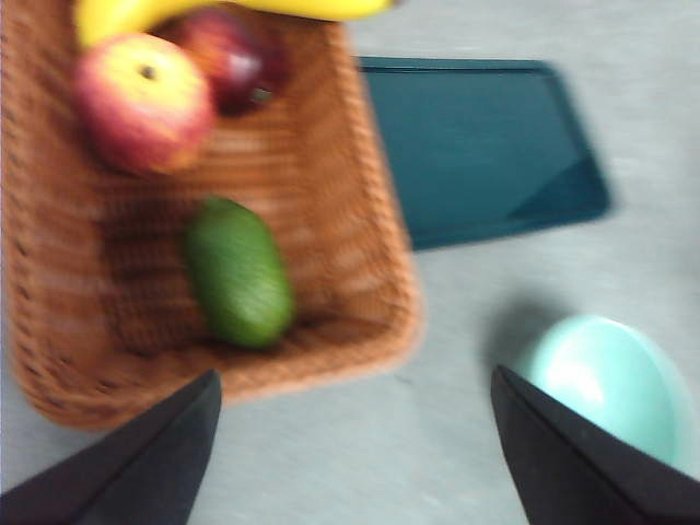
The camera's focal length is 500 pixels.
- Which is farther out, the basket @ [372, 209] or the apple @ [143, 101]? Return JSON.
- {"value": "basket"}
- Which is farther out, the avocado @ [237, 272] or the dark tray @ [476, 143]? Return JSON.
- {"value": "dark tray"}
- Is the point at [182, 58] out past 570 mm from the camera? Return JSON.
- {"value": false}
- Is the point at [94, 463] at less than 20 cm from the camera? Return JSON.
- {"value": true}
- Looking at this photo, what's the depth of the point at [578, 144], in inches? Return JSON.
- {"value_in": 18.2}
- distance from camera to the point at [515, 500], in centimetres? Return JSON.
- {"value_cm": 33.3}
